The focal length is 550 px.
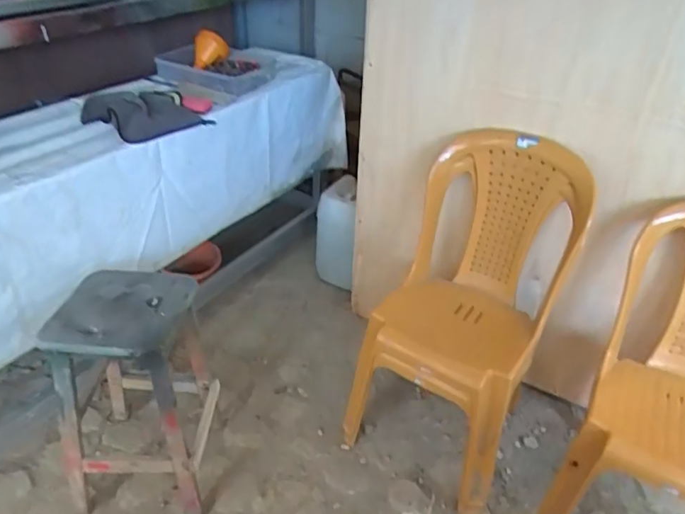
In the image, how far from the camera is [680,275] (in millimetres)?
1306

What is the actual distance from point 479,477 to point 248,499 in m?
0.617

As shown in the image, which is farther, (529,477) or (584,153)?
(529,477)

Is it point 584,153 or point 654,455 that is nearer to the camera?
point 654,455

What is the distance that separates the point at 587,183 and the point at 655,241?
0.692 feet

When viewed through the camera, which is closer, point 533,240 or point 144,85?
point 533,240

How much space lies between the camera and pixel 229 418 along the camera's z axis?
1653 millimetres

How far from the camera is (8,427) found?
1612mm

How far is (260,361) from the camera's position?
81.50 inches

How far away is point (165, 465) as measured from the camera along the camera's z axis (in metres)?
1.393

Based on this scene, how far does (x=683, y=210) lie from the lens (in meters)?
1.248

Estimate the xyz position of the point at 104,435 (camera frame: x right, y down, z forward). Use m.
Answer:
(-0.683, 0.512, 1.606)

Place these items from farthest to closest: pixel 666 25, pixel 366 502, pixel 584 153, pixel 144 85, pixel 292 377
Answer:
pixel 292 377 > pixel 144 85 > pixel 366 502 > pixel 584 153 > pixel 666 25

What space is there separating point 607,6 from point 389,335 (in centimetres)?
88.7

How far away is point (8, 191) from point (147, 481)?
81.8 centimetres

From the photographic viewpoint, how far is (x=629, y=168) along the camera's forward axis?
1.329 meters

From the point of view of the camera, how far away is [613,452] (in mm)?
1211

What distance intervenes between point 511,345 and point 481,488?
1.321 feet

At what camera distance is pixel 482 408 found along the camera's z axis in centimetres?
135.0

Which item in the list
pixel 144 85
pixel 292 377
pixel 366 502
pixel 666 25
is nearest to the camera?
pixel 666 25

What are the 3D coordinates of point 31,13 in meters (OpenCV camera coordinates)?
(-0.916, -0.718, 1.593)

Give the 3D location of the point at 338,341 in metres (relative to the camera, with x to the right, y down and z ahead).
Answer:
(-0.015, 0.312, 2.052)

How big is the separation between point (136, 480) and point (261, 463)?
33.9 cm
